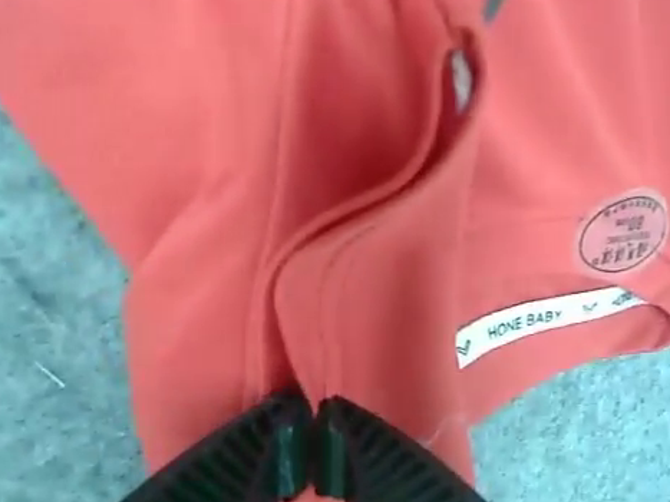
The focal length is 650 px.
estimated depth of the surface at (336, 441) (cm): 11.3
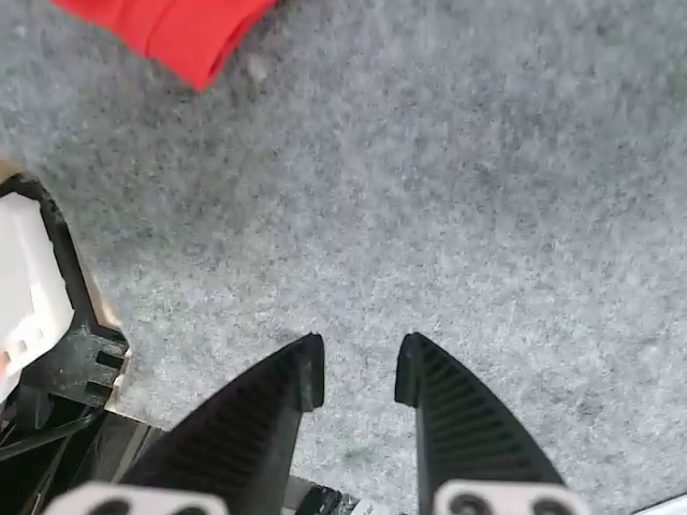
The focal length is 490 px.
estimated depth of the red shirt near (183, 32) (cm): 15.4
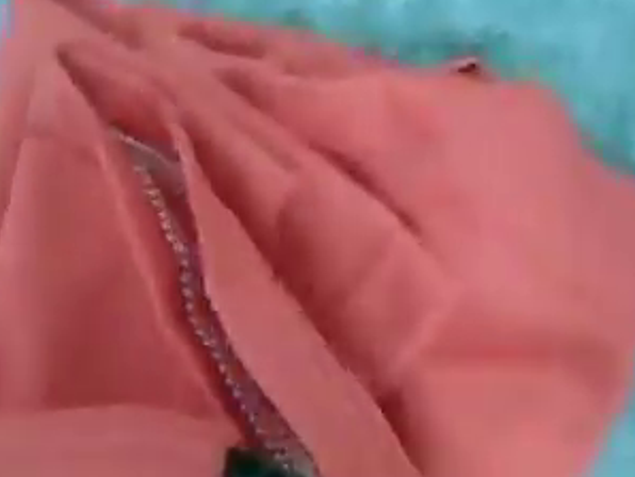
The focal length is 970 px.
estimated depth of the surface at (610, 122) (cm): 18.6
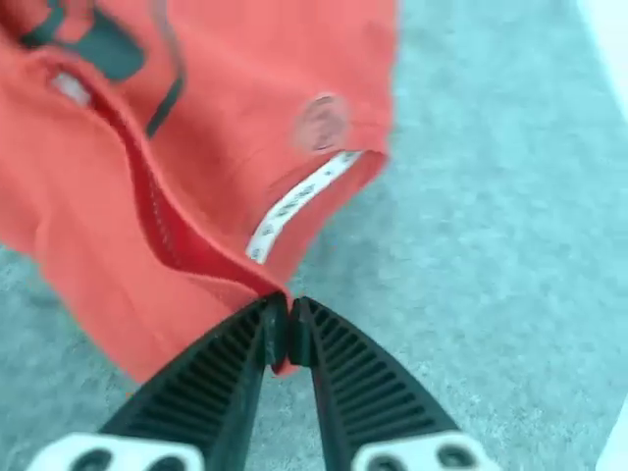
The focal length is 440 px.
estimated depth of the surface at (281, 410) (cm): 23.8
